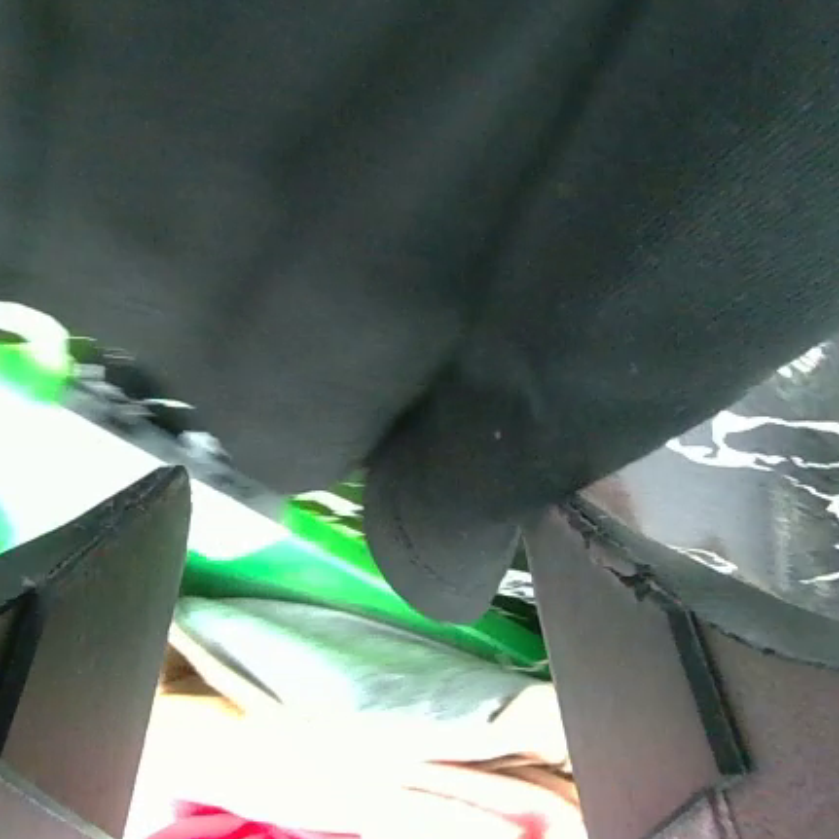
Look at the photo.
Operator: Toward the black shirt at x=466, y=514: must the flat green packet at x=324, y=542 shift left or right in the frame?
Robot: right
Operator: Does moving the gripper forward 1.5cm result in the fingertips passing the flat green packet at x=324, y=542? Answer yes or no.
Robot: no
